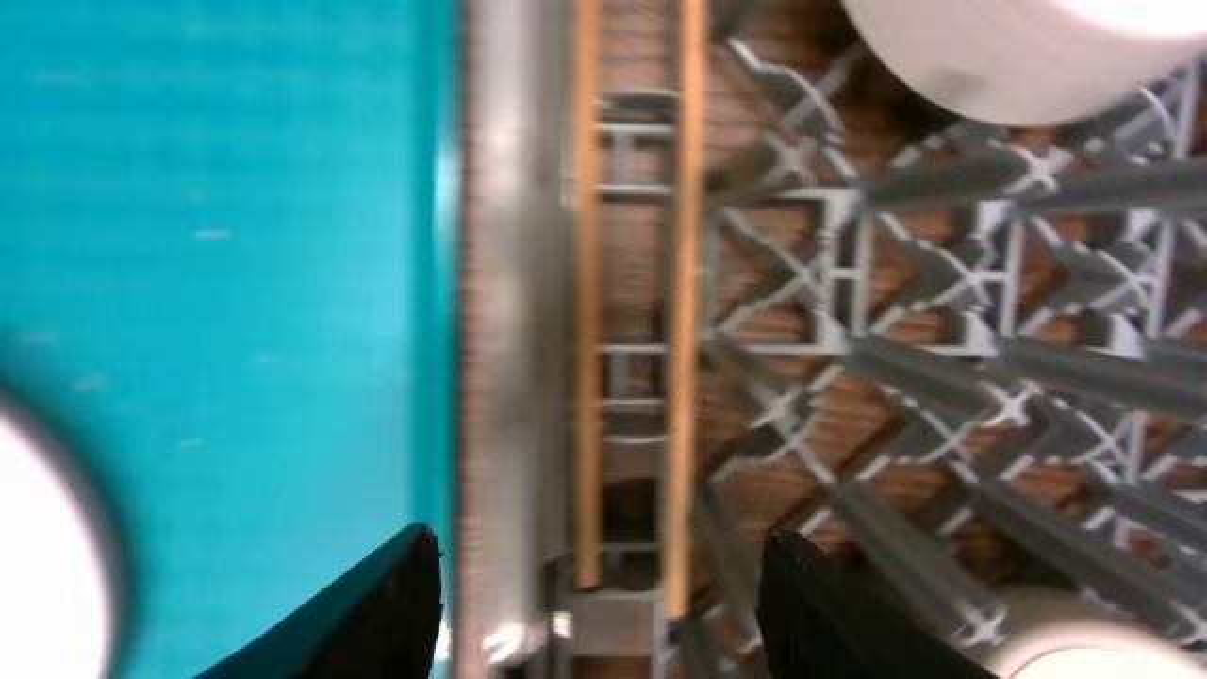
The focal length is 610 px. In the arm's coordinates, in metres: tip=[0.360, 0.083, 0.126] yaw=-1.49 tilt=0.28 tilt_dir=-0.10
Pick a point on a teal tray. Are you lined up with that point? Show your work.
Teal tray: at (229, 131)
Where the gripper would land: (583, 398)
Offset right in the image: about -0.119 m
Offset up in the image: about 0.086 m
Image right, in the arm's axes = (cos(yaw), sin(yaw)) = (cos(-1.49), sin(-1.49)) = (0.081, -0.997)
Image up, in the arm's axes = (-sin(yaw), cos(yaw)) = (0.997, 0.081)
Move = offset right * image right + offset up * image up = -0.119 * (0.081, -0.997) + 0.086 * (0.997, 0.081) = (0.076, 0.126) m
Goal = tip + move = (0.360, 0.083) + (0.076, 0.126) = (0.436, 0.209) m
Length of the move = sqrt(0.076^2 + 0.126^2) = 0.147 m
Lined up (within 0.02 m)? 0.147 >= 0.02, so no
